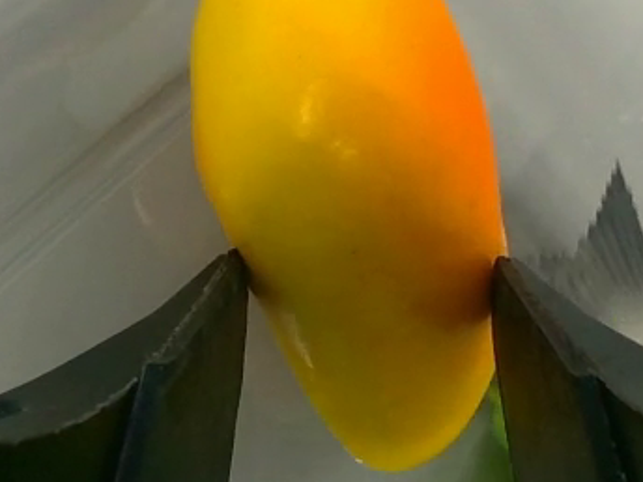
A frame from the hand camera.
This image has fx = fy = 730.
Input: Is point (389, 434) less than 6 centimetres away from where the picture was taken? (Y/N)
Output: N
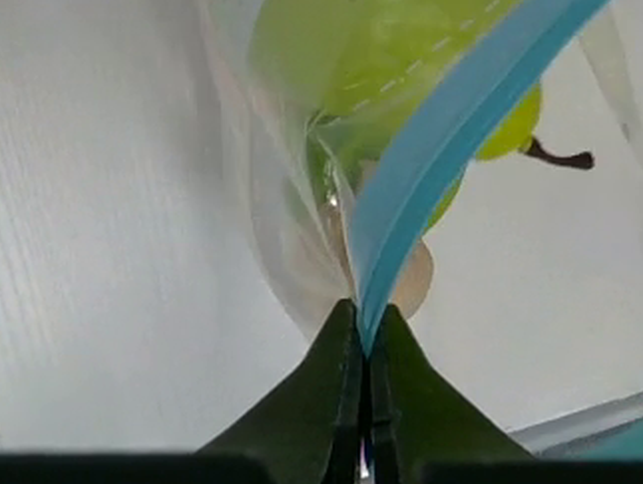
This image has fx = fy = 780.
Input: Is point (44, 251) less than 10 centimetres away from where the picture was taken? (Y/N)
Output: N
